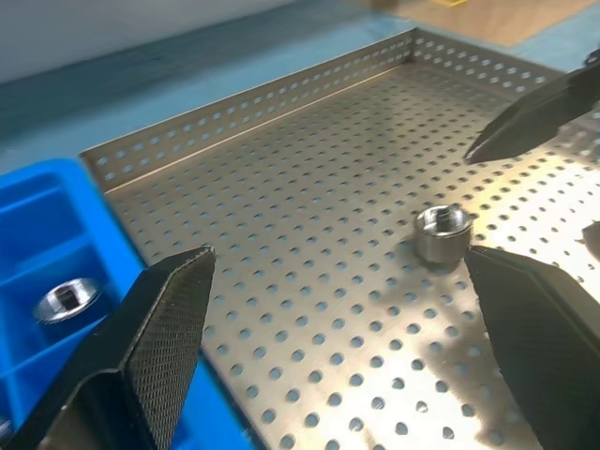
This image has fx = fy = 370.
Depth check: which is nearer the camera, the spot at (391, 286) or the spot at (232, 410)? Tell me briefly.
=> The closer one is the spot at (232, 410).
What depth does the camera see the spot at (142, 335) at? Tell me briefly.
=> That's 63 mm.
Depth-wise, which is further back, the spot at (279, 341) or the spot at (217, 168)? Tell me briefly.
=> The farther one is the spot at (217, 168).
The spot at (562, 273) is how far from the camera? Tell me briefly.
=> Somewhere near 76 mm.
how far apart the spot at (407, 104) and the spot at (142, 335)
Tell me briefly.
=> It's about 392 mm.
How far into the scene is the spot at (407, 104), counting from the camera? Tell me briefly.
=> I'd say 396 mm.
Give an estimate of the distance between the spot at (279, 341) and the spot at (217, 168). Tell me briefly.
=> Roughly 179 mm in a straight line.
